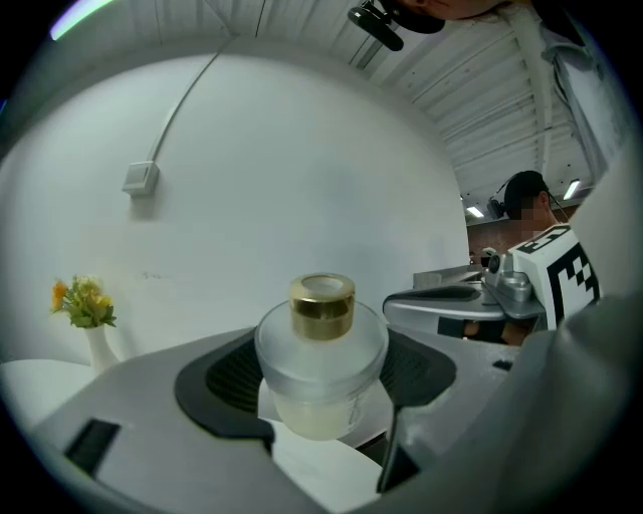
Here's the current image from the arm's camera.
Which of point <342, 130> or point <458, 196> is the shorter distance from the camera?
Point <342, 130>

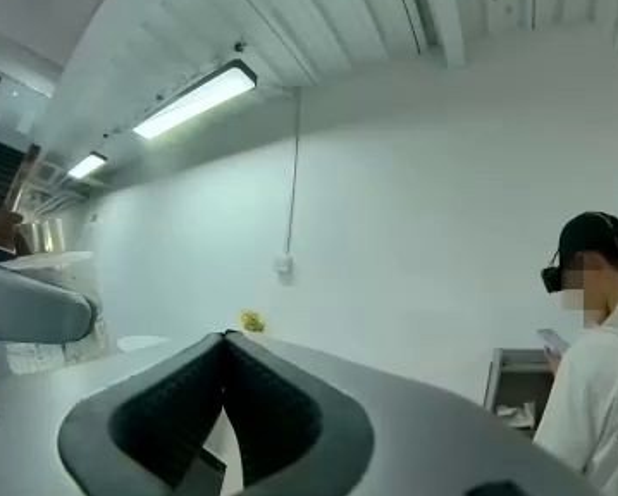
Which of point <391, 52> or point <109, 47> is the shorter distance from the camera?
Point <109, 47>

